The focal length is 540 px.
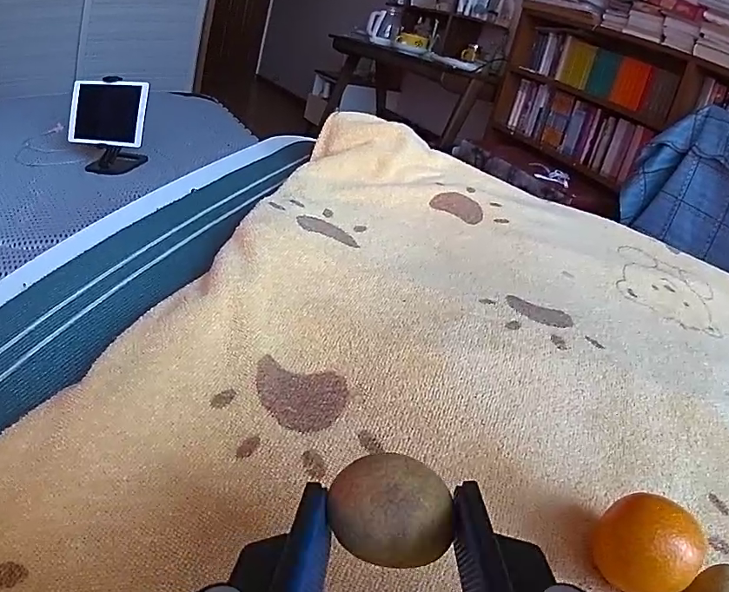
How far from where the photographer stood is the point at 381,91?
3.062 meters

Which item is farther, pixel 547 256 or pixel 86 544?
pixel 547 256

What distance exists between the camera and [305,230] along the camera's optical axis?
318 mm

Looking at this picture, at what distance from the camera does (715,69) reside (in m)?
1.235

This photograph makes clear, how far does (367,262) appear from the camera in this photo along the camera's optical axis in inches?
12.24

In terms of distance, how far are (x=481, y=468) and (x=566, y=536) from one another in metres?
0.043

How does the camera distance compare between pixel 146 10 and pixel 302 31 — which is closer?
pixel 146 10

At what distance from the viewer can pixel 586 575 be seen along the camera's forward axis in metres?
0.161

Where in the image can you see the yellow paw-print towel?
[484,326]

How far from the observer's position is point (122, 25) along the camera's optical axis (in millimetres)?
2868

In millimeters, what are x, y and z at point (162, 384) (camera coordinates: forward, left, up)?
(191, 77, -32)

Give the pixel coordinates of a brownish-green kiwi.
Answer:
(390, 522)

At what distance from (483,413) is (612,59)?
1.893 metres

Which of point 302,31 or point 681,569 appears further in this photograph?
point 302,31

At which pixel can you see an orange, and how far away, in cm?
(649,543), 14.4 cm

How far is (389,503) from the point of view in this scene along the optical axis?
0.343 feet

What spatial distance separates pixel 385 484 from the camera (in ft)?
0.351

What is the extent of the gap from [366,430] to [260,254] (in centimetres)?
11.6

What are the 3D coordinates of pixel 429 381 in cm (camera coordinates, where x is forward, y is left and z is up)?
(23.3, -2.9, -3.8)

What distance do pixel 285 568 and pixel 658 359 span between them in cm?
27.9
